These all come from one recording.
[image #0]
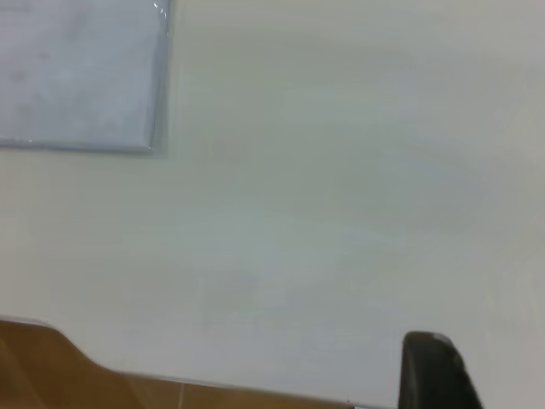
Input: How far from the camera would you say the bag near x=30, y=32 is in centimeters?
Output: About 51.5 cm.
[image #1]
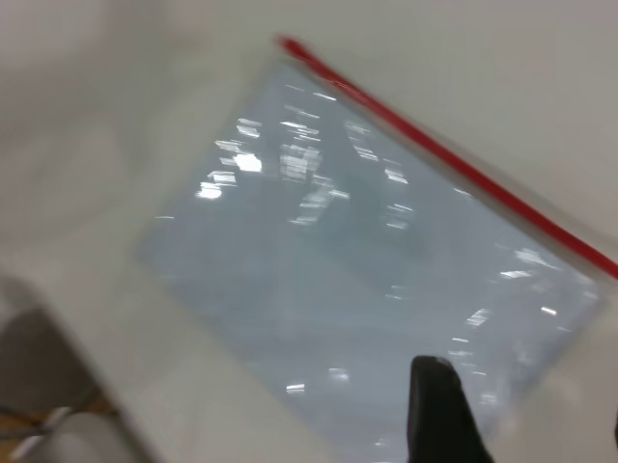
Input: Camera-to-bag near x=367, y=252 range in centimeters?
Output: About 44.5 cm.
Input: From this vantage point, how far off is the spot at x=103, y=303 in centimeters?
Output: About 52.0 cm.
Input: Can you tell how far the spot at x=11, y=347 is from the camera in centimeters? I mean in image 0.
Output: About 131.8 cm.
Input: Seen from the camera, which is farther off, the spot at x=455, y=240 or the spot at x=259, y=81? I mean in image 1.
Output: The spot at x=259, y=81.
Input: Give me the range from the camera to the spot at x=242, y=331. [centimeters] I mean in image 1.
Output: About 47.2 cm.
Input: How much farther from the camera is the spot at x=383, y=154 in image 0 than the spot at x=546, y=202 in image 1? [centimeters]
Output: 7.7 cm.
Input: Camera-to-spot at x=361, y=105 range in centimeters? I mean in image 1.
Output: About 46.4 cm.
